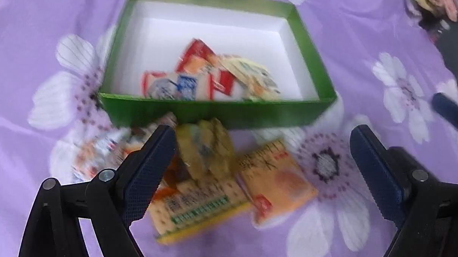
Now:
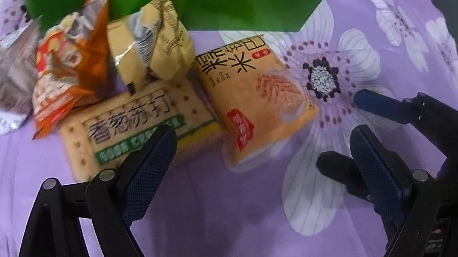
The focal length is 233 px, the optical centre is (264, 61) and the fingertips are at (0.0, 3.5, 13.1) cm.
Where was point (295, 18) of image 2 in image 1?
[310, 117]
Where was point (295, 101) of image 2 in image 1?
[302, 188]
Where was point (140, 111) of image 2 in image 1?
[200, 193]
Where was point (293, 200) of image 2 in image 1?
[294, 248]
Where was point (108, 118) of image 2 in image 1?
[180, 197]
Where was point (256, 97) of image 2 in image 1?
[275, 187]
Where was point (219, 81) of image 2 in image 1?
[252, 177]
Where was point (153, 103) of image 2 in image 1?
[209, 188]
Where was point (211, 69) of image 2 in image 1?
[247, 168]
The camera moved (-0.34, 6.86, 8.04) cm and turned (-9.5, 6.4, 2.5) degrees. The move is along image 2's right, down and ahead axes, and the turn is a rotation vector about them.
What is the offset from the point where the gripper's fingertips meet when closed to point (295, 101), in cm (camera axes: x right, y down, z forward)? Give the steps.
Match in image 1: (302, 188)
Lens distortion: too large to triangulate
Depth by eye ≈ 16.7 cm
Right of the camera = (x - centre x) · depth / focal length = (295 - 264) · 16.7 / 233 = 2.2 cm
Down from the camera = (y - centre y) · depth / focal length = (101 - 61) · 16.7 / 233 = 2.9 cm
Offset = (right, down, depth) - fingertips = (2.2, 2.9, 16.7) - (0.0, 3.5, 13.1) = (2.2, -0.6, 3.6) cm
If I closed now, would that point be between the fingertips? no
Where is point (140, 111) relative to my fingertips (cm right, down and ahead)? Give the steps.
Match in image 1: (200, 193)
Lens distortion: too large to triangulate
Depth by eye ≈ 12.7 cm
Right of the camera ≈ -7.6 cm
Down from the camera ≈ 3.0 cm
Offset = (right, down, depth) - fingertips = (-7.6, 3.0, 12.7) - (0.0, 3.5, 13.1) = (-7.6, -0.5, -0.4) cm
If I closed now, would that point be between the fingertips? no
